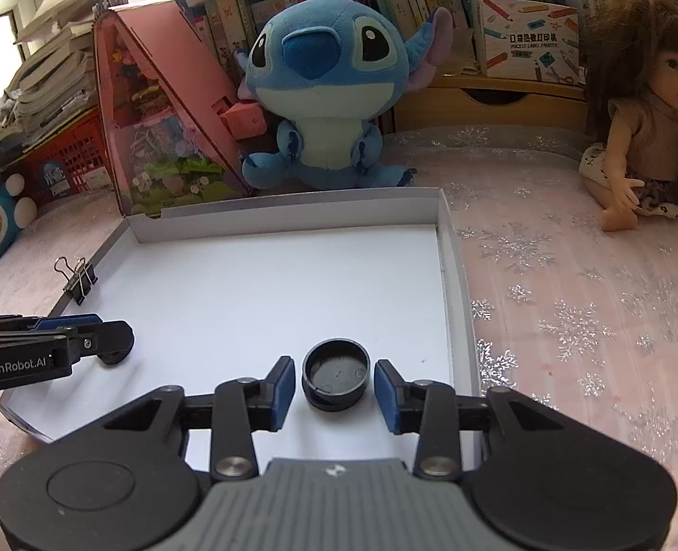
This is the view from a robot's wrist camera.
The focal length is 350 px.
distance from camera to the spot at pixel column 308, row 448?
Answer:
The spot at pixel column 308, row 448 sits about 6.3 inches away.
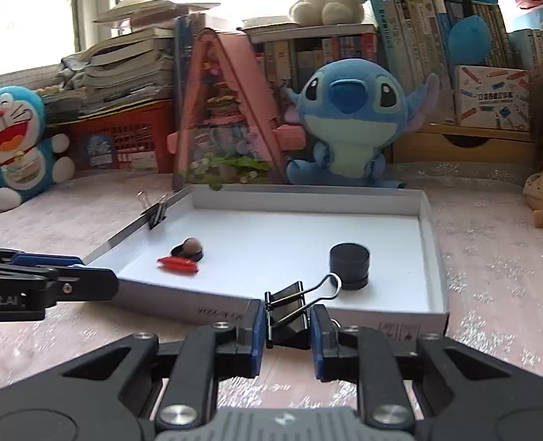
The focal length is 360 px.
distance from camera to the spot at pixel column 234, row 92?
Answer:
The spot at pixel column 234, row 92 sits about 19.4 inches away.
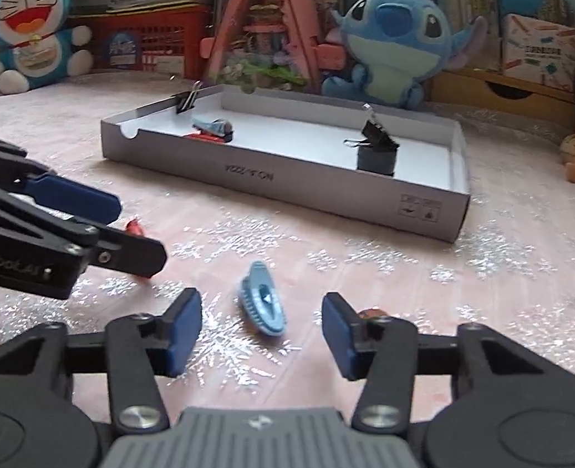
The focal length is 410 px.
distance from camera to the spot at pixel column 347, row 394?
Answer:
The spot at pixel column 347, row 394 sits about 6.2 inches away.
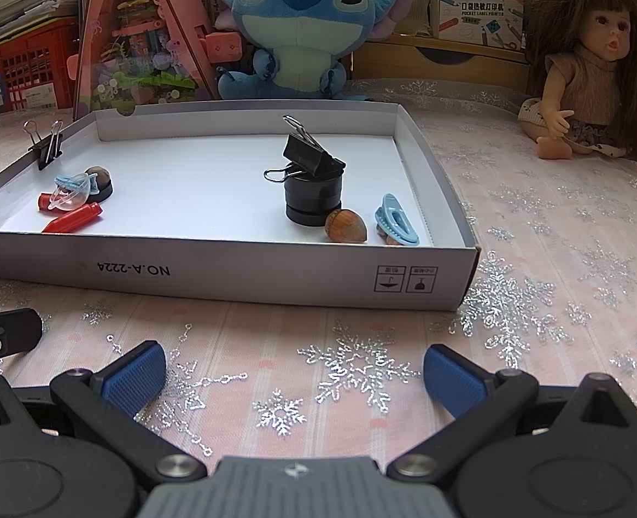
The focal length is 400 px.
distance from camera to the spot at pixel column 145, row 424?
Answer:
The spot at pixel column 145, row 424 sits about 5.1 inches away.
